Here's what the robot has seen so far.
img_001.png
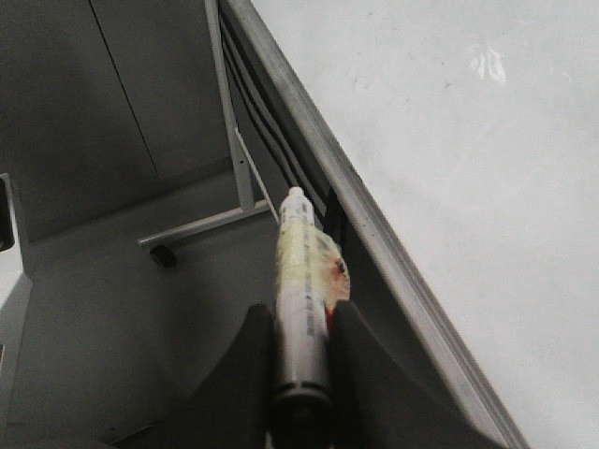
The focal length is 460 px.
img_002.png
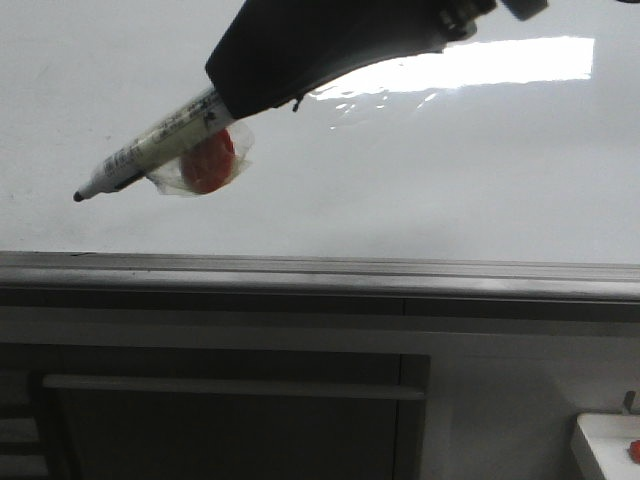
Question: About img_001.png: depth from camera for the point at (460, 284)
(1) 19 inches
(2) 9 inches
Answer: 2

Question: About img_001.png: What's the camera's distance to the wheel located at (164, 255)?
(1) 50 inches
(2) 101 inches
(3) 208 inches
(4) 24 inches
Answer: 1

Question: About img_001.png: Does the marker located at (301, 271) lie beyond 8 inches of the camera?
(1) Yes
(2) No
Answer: 2

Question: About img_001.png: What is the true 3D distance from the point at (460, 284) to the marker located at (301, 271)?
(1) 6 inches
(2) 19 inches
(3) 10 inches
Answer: 1

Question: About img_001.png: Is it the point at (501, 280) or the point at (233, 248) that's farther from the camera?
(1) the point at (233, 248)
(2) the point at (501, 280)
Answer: 1

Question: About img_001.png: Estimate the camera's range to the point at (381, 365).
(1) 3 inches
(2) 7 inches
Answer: 1

